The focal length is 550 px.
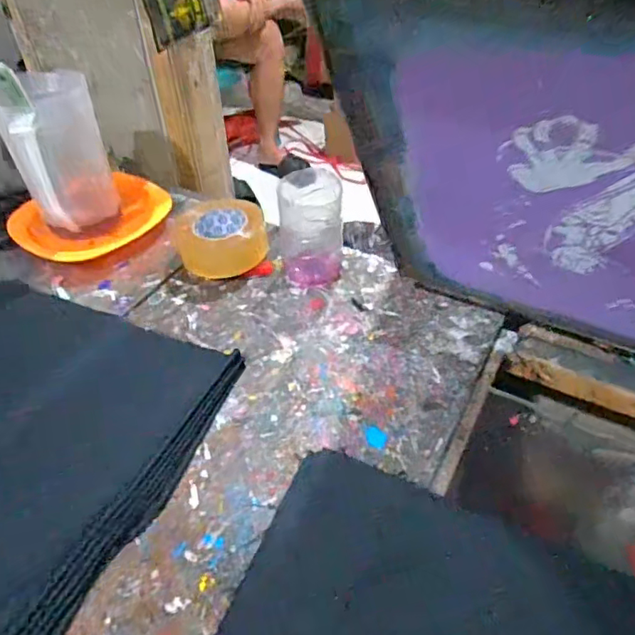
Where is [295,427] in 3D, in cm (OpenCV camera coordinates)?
(-2.4, 11.8, 58.8)

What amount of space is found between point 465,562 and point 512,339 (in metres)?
0.284

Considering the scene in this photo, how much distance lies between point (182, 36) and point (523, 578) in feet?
2.577

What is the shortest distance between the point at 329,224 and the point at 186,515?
1.290 feet

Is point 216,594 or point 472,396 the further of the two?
point 472,396

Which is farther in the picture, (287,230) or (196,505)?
(287,230)

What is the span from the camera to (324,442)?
1.881 ft

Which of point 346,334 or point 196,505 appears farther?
point 346,334

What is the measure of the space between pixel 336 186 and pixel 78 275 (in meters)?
0.383

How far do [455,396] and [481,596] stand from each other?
201 millimetres

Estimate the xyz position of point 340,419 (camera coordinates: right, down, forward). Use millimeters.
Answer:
(25, 111, 593)

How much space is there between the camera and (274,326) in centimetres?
69.6

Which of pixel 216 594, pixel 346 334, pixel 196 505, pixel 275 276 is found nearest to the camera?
pixel 216 594

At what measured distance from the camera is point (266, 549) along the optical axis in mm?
497

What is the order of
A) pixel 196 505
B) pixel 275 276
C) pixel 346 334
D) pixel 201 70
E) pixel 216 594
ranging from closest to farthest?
pixel 216 594
pixel 196 505
pixel 346 334
pixel 275 276
pixel 201 70

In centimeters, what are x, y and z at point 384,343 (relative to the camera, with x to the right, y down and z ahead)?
(8.2, 3.2, 66.7)

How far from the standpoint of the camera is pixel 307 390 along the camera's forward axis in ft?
2.052

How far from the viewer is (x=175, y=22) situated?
74.8 centimetres

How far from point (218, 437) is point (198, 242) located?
1.067 ft

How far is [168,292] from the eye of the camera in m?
0.750

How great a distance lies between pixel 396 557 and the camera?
508 millimetres

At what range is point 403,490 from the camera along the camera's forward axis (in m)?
0.539

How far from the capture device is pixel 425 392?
612 mm
